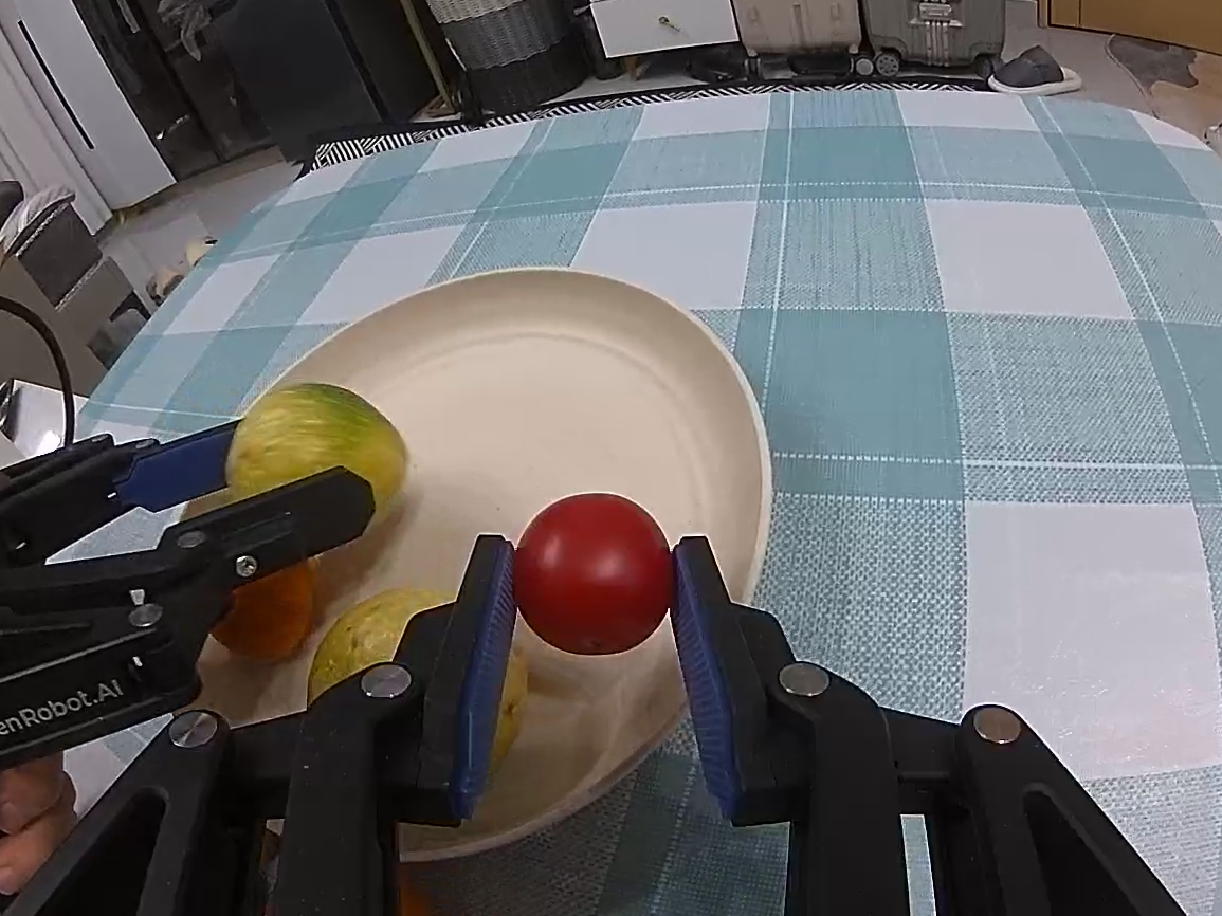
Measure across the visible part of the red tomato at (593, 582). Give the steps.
True size ≈ 2.9 cm
Edge pixels: (593, 493), (593, 654)
Size in pixels = 654 - 493 = 161 px
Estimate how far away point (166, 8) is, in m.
1.688
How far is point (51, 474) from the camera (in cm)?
14.2
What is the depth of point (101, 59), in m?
1.876
